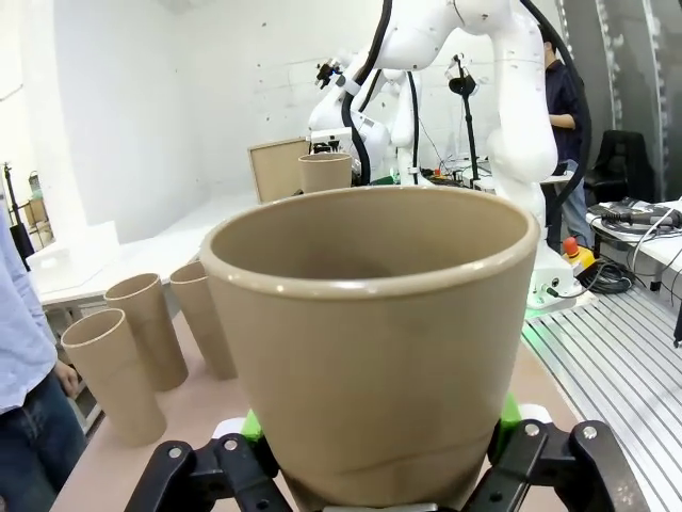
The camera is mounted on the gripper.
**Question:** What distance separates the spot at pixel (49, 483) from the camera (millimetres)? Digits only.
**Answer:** 543

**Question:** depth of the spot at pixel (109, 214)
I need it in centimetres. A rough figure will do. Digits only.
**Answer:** 195

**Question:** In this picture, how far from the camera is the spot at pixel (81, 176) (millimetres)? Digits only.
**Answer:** 1707

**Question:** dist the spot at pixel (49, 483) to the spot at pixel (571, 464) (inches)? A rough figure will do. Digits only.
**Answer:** 36

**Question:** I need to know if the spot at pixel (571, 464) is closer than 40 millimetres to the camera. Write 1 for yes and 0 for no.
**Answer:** 0

